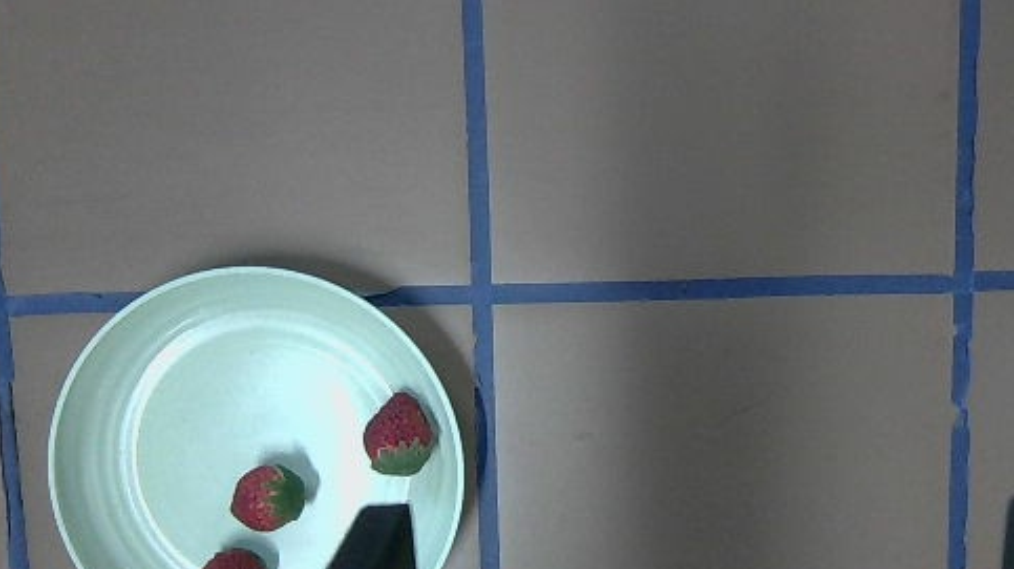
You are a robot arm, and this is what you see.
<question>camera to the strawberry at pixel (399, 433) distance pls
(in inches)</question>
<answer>~17.9 inches</answer>
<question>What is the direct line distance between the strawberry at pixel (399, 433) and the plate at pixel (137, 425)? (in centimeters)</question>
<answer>~13.5 centimeters</answer>
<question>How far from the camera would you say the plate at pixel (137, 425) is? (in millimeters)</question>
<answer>~477 millimeters</answer>
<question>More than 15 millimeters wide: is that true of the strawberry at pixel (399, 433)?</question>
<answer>Yes</answer>
